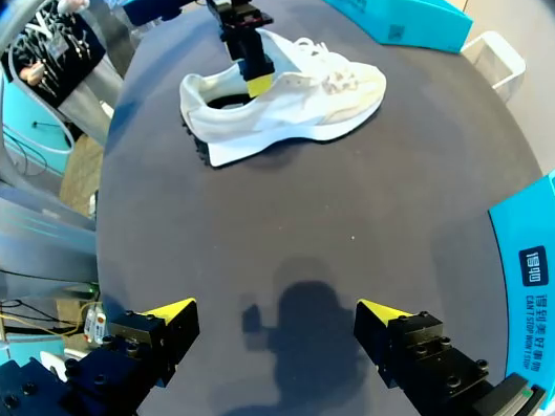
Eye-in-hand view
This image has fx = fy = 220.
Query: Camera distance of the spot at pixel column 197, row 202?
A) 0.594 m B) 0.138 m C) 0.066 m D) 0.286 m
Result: D
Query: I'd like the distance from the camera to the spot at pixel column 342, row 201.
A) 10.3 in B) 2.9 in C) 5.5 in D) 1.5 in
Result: A
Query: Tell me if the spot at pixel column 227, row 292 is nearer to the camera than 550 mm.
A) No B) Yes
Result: B
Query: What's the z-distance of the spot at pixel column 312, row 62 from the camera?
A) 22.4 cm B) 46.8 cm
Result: A
